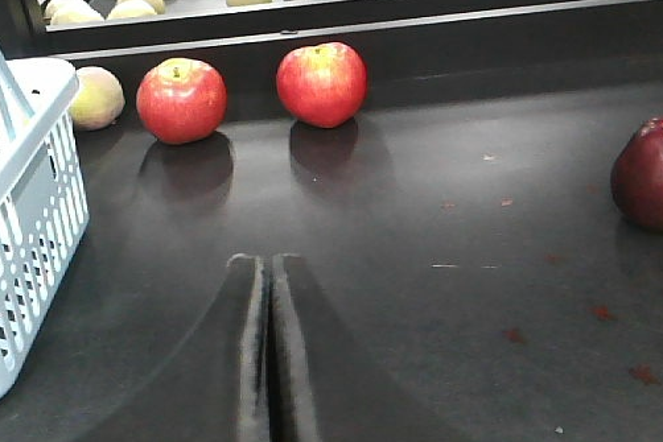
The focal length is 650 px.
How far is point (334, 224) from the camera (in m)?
0.567
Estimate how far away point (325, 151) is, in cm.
68.3
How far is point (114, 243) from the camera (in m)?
0.580
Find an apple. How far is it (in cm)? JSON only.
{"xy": [182, 96], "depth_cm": 68.5}
